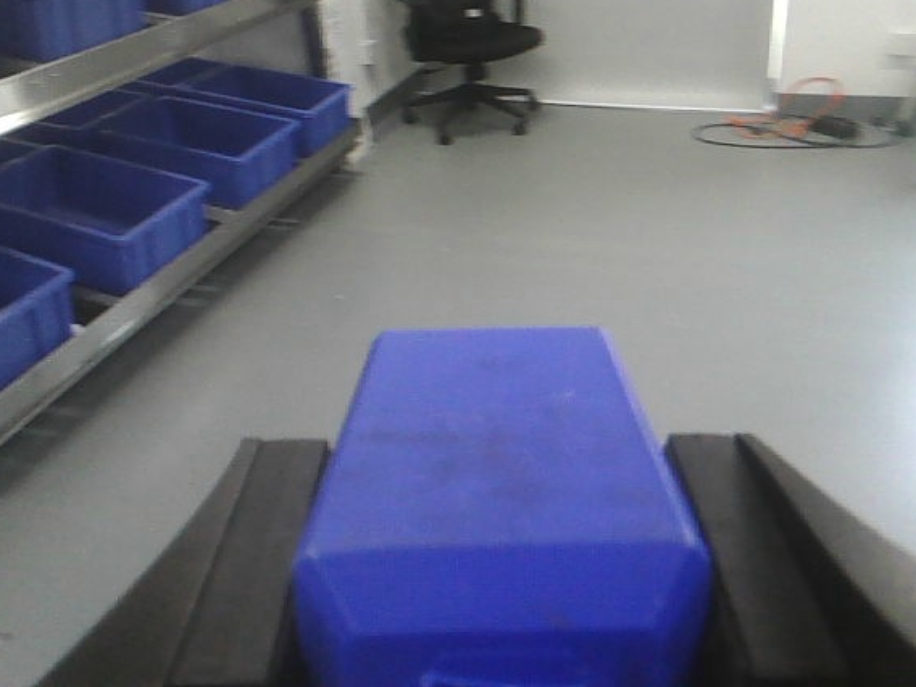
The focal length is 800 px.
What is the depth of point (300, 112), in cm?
254.5
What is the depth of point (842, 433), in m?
1.624
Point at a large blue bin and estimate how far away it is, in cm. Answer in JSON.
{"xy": [503, 534], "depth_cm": 8.1}
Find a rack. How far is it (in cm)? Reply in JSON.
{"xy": [20, 99], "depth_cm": 155.9}
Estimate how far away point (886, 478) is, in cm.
150.5
